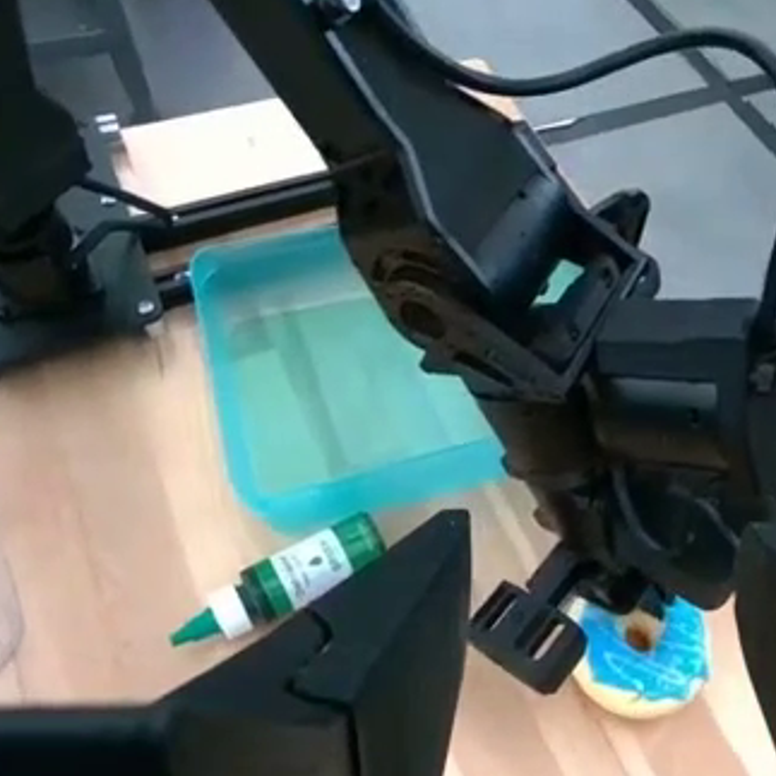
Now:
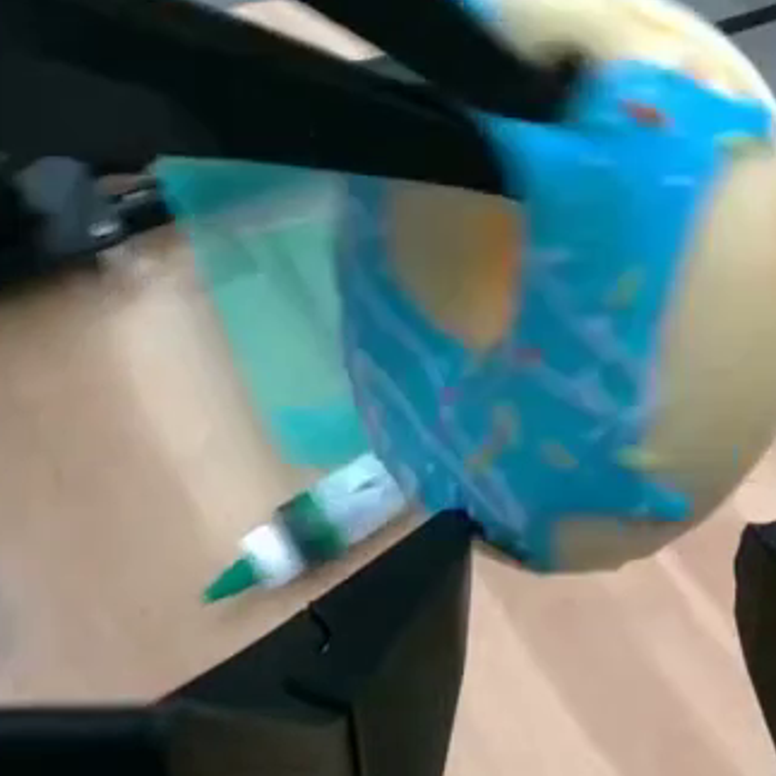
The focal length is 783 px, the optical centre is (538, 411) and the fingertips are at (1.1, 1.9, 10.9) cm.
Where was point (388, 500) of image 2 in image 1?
[335, 573]
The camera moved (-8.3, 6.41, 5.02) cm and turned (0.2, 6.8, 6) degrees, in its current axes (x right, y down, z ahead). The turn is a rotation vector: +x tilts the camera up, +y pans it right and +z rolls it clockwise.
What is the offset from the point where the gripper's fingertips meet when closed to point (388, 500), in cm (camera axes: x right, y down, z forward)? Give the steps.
Match in image 1: (335, 573)
Lens distortion: small
Without the rotation = (335, 573) rotated by (-0.2, -6.8, -6) degrees = (251, 608)
Shift in x = 251 - 388 = -137 px
Pixels from centre = 251 - 538 = -287 px
Depth = (focal length * move right - pixels from centre * move ahead) / shift = (783 * (-8.3) - (-287) * 5.02) / (-137) = (-6498.9 - (-1440.74)) / (-137) = -5058.16 / (-137) = 36.9 cm
Right of the camera = (x - centre x) * depth / focal length = (388 - 538) * 36.9 / 783 = -7.1 cm
Down from the camera = (y - centre y) * depth / focal length = (500 - 411) * 36.9 / 783 = 4.2 cm
Offset = (right, down, depth) - fingertips = (-7.1, 4.2, 36.9) - (1.1, 1.9, 10.9) = (-8.2, 2.3, 26.0) cm
Between the fingers? no
